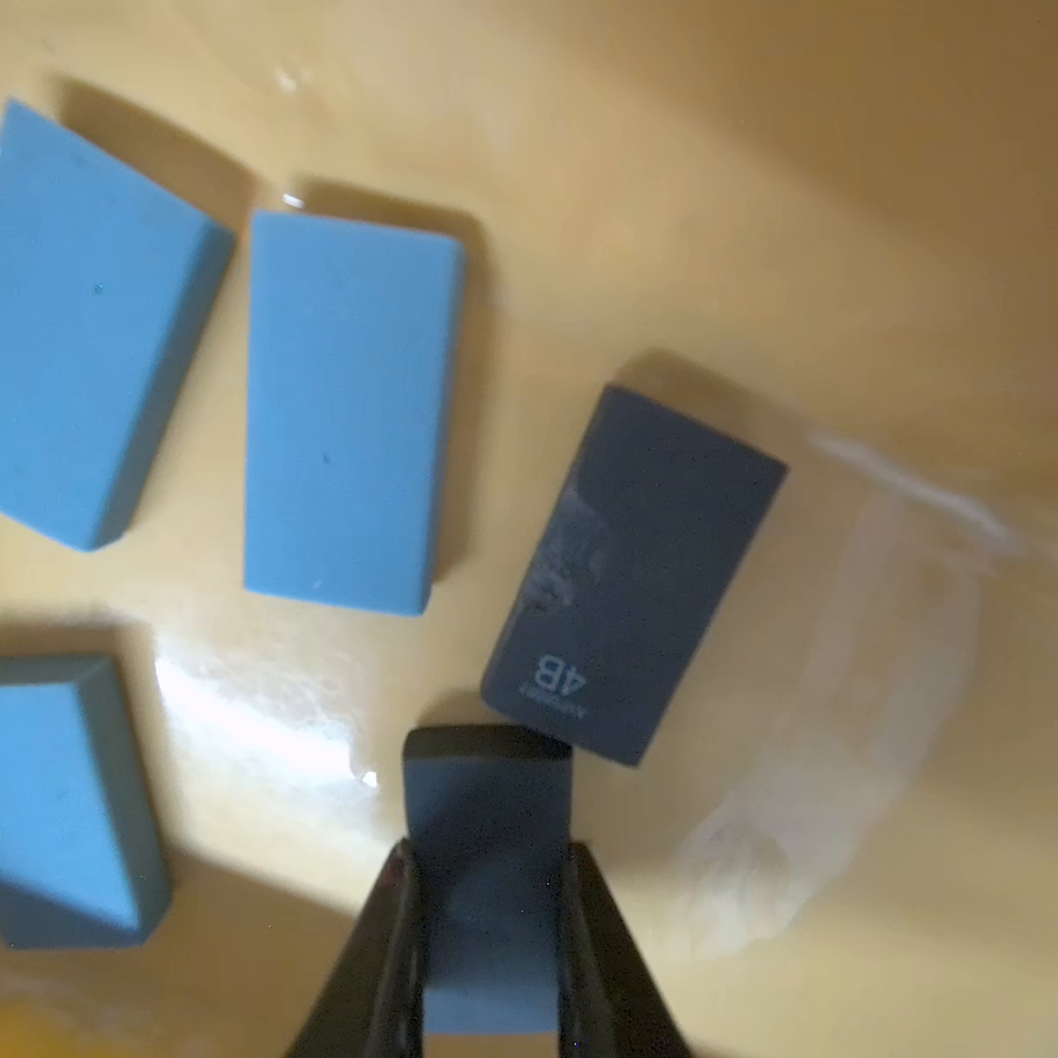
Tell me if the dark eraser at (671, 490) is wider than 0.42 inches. Yes.
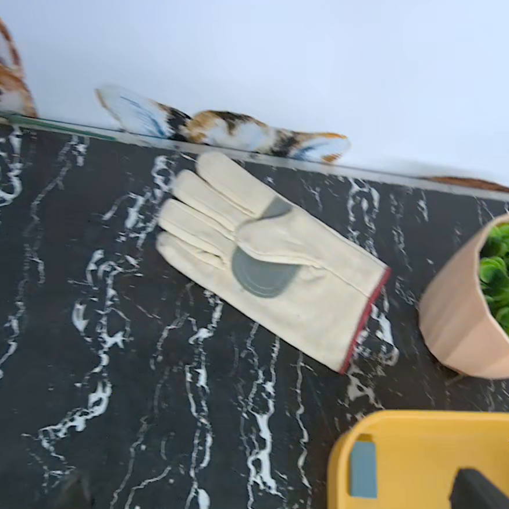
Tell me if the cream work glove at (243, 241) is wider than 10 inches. No.
